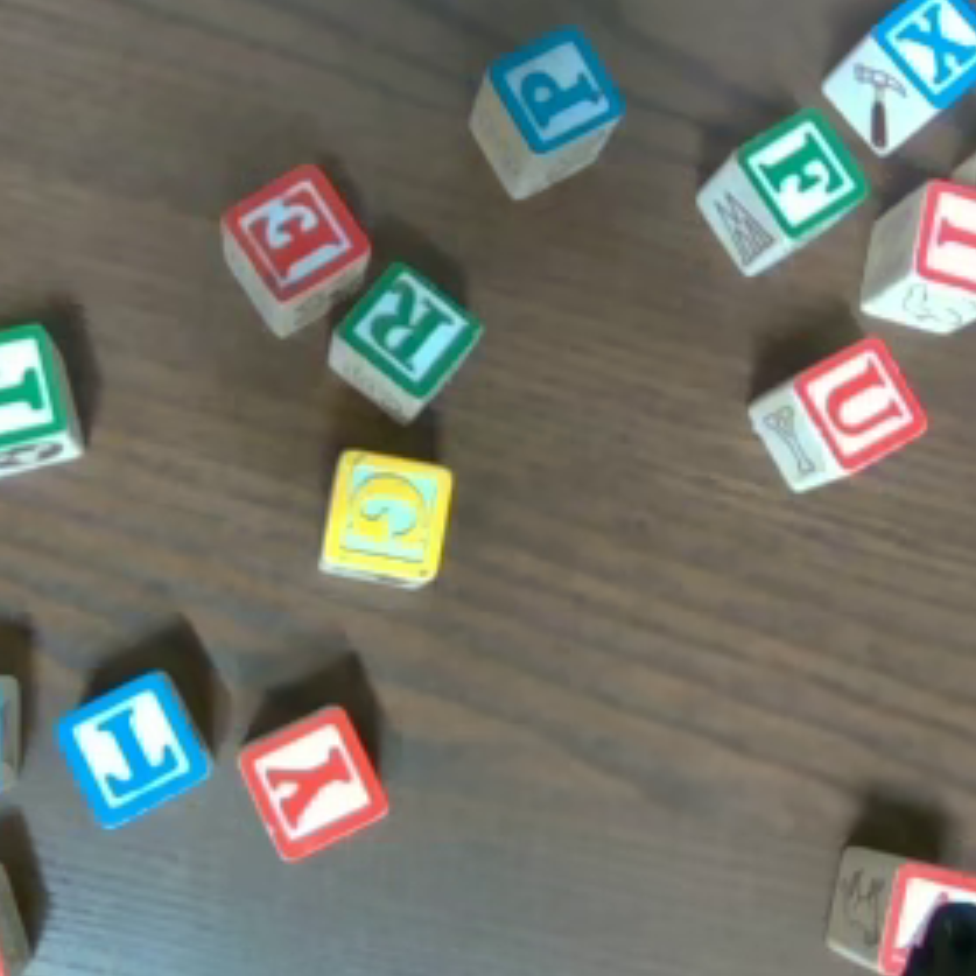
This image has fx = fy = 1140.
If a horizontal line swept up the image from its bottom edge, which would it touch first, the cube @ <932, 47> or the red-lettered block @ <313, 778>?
the red-lettered block
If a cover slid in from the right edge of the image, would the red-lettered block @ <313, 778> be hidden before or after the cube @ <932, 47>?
after
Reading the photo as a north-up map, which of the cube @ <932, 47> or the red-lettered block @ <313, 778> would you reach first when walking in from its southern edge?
the red-lettered block
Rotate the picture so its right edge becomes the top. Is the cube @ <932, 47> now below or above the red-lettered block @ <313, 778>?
above
